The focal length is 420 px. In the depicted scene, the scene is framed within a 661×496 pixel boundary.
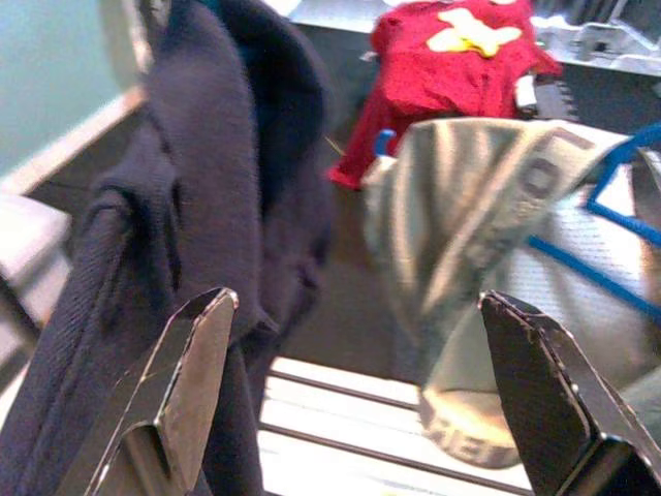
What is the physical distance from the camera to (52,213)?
87.0cm

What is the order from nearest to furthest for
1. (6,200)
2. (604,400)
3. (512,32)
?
(604,400), (6,200), (512,32)

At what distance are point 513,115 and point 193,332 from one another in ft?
3.72

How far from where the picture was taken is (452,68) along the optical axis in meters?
1.13

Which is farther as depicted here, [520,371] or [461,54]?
[461,54]

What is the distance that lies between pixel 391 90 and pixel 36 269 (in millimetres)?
929

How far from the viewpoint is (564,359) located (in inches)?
3.04

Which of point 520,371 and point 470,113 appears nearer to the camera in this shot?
point 520,371

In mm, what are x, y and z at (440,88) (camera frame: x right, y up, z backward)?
(283, 418, -1097)

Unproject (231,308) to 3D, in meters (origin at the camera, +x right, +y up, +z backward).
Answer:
(-0.025, -0.015, -0.106)

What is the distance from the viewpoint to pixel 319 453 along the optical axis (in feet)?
2.75

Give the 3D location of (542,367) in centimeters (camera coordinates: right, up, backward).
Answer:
(4.1, -2.3, -8.1)

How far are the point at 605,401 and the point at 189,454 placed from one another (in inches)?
2.90

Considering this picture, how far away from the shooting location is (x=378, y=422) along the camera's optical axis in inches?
34.98

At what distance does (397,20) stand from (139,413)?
62.24 inches

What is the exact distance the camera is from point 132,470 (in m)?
0.06

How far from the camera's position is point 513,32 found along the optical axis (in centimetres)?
120.0

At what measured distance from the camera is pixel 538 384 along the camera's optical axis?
82 millimetres

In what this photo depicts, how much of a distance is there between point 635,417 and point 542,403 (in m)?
0.01

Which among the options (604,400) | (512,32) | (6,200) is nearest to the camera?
(604,400)

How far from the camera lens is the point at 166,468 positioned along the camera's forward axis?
72 mm

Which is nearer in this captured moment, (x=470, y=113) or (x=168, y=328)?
(x=168, y=328)

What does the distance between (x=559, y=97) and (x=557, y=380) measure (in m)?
1.27
